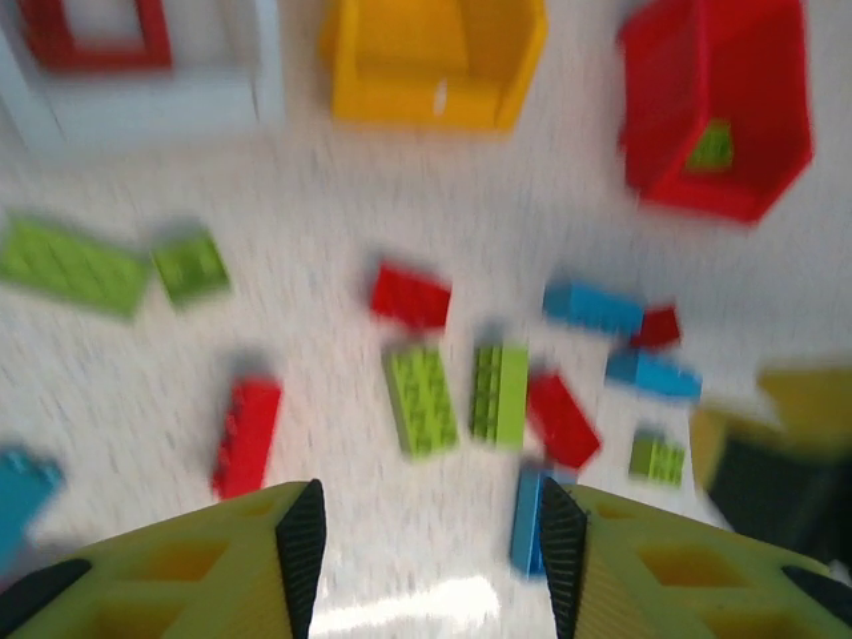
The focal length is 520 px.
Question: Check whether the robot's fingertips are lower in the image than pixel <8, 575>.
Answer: No.

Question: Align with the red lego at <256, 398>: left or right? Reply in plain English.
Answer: To grasp the red lego at <256, 398>, the jaws have to slide left.

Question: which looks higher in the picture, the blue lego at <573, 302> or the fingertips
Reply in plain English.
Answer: In the picture, the blue lego at <573, 302> appears higher than the fingertips.

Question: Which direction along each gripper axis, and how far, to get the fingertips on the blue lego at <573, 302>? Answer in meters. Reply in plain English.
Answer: Measured from the fingertips in the tool frame, the blue lego at <573, 302> lies 0.091 m right, 0.073 m down and 0.244 m forward.

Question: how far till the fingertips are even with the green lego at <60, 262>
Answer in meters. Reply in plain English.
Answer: Counting only the direction the gripper points, the green lego at <60, 262> is ahead of the jaw tips by 0.167 m.

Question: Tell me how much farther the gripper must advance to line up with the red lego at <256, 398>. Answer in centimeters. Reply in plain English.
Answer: Depth-wise, along the approach, the red lego at <256, 398> lies in front of the fingers by 14.5 cm.

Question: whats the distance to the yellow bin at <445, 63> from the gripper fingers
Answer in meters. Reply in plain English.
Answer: The separation between the fingertips and the yellow bin at <445, 63> measures 0.338 m.

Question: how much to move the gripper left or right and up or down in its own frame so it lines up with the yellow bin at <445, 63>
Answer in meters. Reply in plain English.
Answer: The in-plane displacement from the gripper axis to the yellow bin at <445, 63> amounts to 0.006 m right and 0.068 m up.

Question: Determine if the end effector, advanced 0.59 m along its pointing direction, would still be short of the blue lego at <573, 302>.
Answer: no

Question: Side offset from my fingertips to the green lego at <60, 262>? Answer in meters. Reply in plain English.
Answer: The lateral offset of the green lego at <60, 262> from the gripper fingertips is 0.184 m left.

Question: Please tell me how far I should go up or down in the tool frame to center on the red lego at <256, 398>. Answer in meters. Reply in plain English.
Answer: For the arm to point straight at the red lego at <256, 398>, its up/down shift in the gripper's own frame is 0.082 m down.

